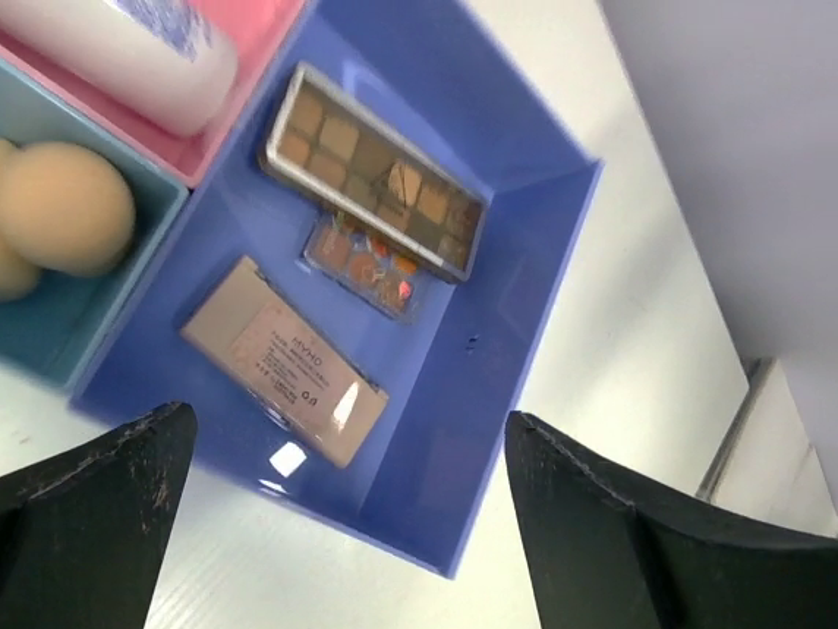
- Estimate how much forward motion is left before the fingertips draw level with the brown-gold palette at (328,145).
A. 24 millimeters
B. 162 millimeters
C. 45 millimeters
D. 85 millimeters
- B.
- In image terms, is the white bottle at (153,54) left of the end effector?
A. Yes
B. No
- A.
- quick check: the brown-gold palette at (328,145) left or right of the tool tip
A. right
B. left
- B.
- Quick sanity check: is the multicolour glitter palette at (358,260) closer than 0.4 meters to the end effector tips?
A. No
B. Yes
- B.
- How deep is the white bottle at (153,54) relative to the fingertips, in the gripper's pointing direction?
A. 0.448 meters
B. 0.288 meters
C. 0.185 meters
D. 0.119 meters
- D.
